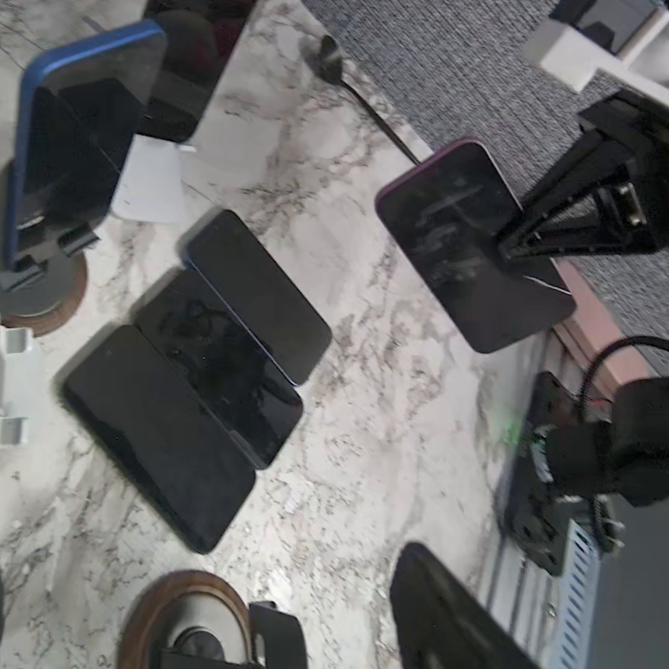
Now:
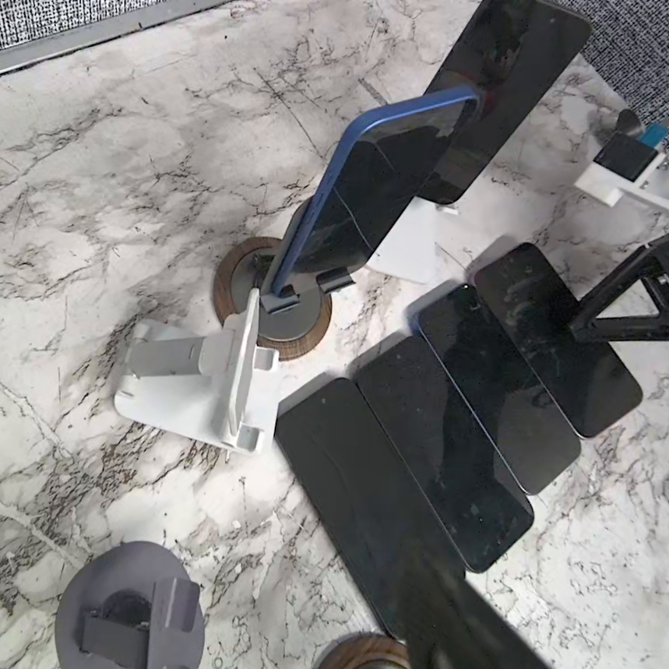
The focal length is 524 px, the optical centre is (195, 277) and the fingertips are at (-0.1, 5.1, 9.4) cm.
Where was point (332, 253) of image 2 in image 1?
[63, 213]
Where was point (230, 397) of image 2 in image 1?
out of view
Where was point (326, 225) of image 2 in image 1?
[40, 186]
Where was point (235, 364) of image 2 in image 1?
out of view
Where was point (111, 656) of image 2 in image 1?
out of view
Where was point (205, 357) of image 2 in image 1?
out of view
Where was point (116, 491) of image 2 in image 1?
out of view
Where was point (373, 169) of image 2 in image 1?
[67, 118]
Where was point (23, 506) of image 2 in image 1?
out of view
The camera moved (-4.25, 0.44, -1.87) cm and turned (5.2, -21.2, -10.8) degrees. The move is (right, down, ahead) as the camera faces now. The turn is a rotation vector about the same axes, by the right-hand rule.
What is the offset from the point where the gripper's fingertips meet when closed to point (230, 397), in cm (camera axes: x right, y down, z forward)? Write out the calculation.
Match in image 1: out of view, so can't triangulate
Depth ≈ 26.1 cm
Right of the camera ≈ 1.7 cm
Down from the camera ≈ 5.6 cm
Offset = (right, down, depth) - fingertips = (1.7, 5.6, 26.1) - (-0.1, 5.1, 9.4) = (1.8, 0.5, 16.7) cm
Between the fingers? no
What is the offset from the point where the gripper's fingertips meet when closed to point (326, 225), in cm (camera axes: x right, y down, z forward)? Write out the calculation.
Match in image 1: (40, 186)
Lens distortion: small
With the camera's turn undone = (40, 186) rotated by (-5.2, 21.2, 10.8) degrees = (252, 229)
Shift in x = 252 - 326 = -74 px
Pixels from centre = 252 - 195 = 57 px
Depth = (focal length · move right - pixels from centre · move ahead) / shift = (524 · (-4.25) - 57 · (-1.87)) / (-74) = (-2227 - (-106.59)) / (-74) = -2120.41 / (-74) = 28.7 cm
Right of the camera ≈ 7.2 cm
Down from the camera ≈ -2.6 cm
Offset = (right, down, depth) - fingertips = (7.2, -2.6, 28.7) - (-0.1, 5.1, 9.4) = (7.3, -7.7, 19.3) cm
Between the fingers? no
